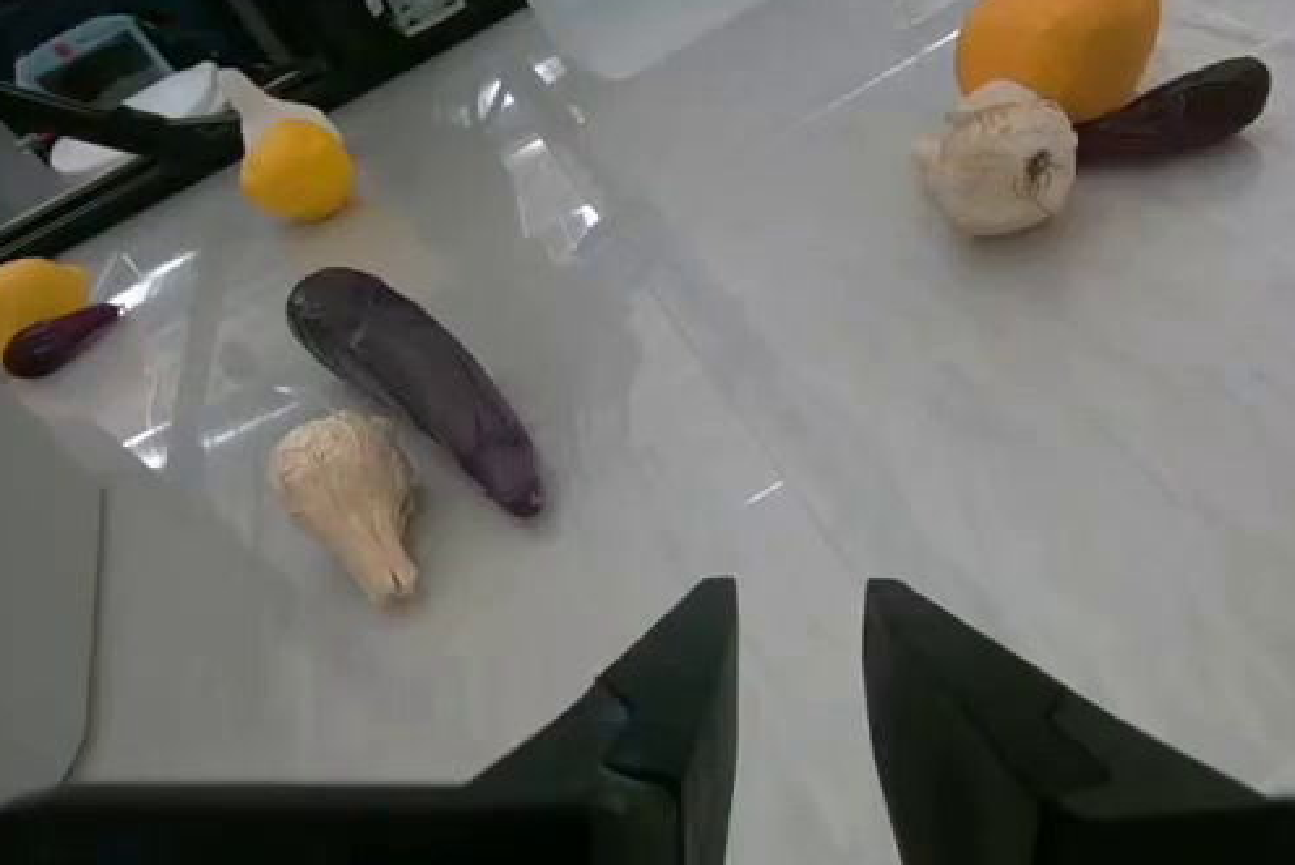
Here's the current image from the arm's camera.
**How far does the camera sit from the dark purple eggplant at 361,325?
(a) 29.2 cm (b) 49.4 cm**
(a) 29.2 cm

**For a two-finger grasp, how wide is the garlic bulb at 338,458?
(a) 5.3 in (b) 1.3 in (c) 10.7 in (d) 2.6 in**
(b) 1.3 in

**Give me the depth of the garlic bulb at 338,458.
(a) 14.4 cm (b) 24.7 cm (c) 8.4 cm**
(b) 24.7 cm

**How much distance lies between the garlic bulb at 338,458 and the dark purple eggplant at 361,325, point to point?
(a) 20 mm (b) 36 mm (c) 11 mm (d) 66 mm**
(d) 66 mm

